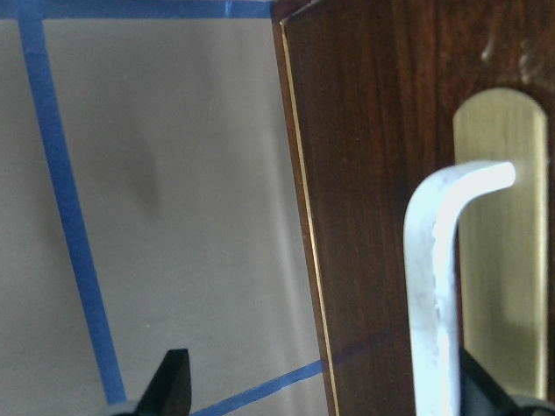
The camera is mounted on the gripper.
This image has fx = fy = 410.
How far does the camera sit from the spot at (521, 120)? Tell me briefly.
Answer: From the viewpoint of this photo, the spot at (521, 120) is 13.0 cm away.
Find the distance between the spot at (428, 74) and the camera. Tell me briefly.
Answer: In this image, the depth of the spot at (428, 74) is roughly 16.1 cm.
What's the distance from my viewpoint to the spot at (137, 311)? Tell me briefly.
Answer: In camera coordinates, the spot at (137, 311) has a depth of 24.1 cm.
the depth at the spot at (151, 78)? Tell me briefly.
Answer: Relative to the camera, the spot at (151, 78) sits at a depth of 22.9 cm.
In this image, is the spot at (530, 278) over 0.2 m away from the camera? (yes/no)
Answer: No
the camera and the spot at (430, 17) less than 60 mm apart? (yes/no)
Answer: No
